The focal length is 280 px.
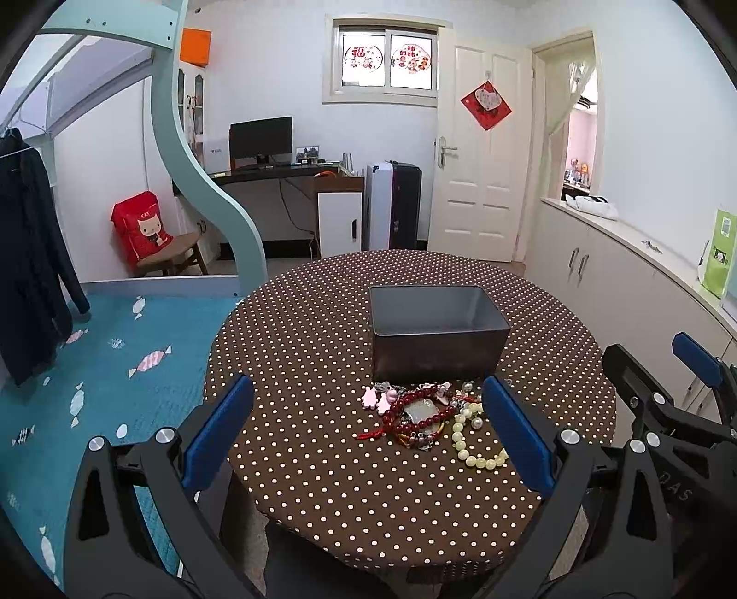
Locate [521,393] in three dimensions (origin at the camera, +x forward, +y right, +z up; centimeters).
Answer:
(27.2, 17.2, -10.9)

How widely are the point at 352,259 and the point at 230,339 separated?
304mm

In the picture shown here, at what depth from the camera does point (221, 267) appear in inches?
87.40

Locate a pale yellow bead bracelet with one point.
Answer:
(479, 454)

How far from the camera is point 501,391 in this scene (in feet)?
0.305

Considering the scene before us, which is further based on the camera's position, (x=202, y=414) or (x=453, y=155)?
(x=453, y=155)

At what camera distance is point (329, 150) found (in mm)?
1989

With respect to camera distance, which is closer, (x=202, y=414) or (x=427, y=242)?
(x=202, y=414)

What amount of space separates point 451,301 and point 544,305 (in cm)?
24.8

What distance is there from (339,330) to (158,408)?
21.59 inches

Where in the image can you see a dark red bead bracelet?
(415, 406)

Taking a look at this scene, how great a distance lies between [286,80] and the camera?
66.10 inches

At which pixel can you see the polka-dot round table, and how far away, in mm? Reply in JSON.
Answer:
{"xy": [323, 461], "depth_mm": 212}

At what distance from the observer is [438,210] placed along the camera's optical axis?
219.4 centimetres

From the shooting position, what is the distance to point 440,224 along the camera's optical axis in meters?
2.256

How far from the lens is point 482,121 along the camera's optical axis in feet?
5.883

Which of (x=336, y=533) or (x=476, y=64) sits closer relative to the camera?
(x=336, y=533)

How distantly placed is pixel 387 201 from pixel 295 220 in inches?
35.83

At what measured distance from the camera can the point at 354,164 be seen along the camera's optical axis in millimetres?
2060

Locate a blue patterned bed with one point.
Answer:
(92, 369)

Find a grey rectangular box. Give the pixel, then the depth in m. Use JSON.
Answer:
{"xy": [438, 332], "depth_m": 0.263}

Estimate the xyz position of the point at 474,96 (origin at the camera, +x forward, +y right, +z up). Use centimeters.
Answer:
(169.2, 83.0, 156.2)

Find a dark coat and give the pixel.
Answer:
(28, 277)
